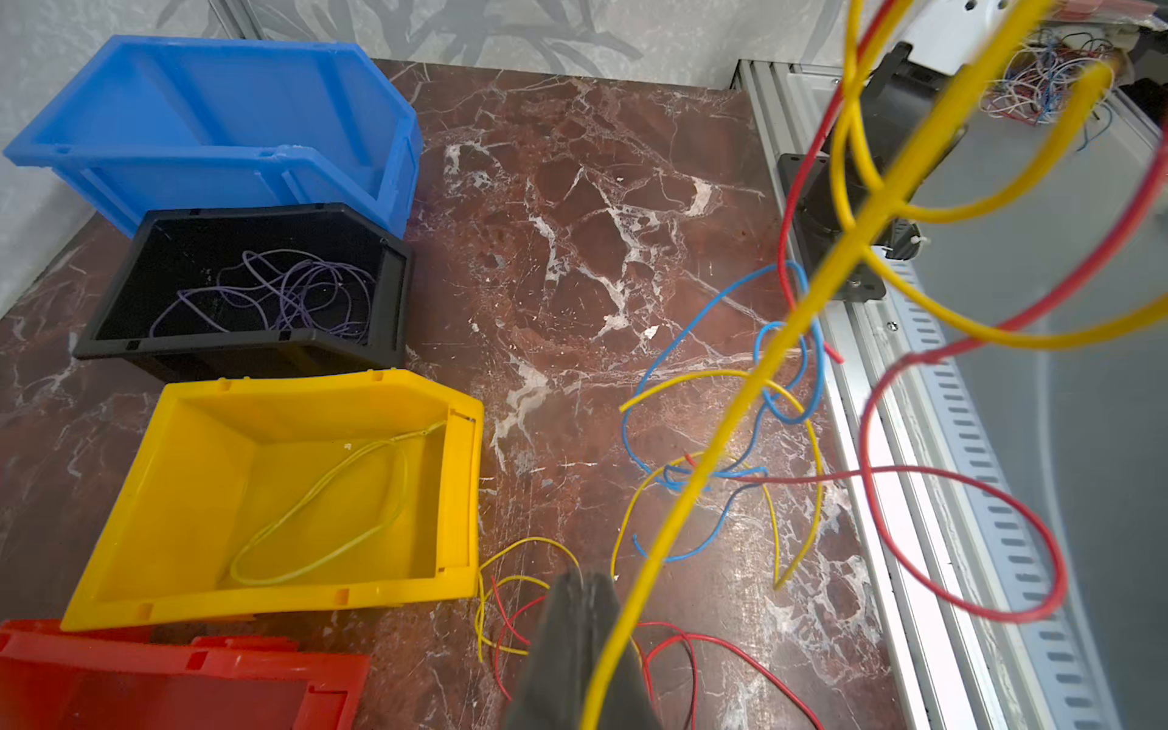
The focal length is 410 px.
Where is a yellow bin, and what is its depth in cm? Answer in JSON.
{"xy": [245, 442], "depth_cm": 29.6}
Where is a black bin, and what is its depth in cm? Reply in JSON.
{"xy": [188, 247], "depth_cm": 32.5}
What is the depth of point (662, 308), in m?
0.39
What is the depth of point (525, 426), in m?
0.33
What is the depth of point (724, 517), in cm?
30.2
